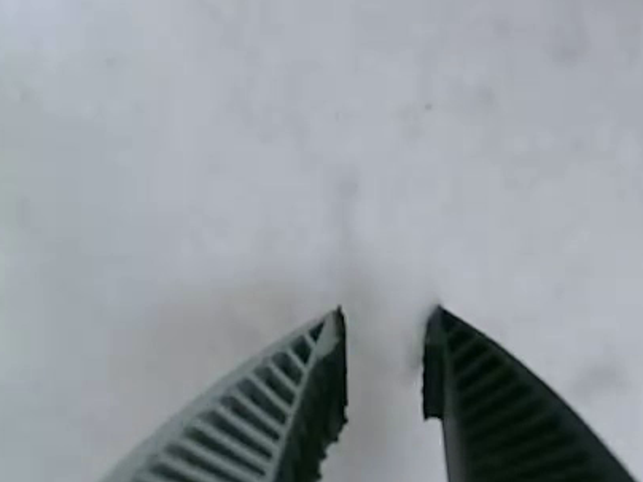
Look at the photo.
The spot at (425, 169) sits 159 millimetres from the camera.
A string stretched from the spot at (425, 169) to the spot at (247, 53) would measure 50 millimetres.
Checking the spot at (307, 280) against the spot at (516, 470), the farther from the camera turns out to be the spot at (307, 280).
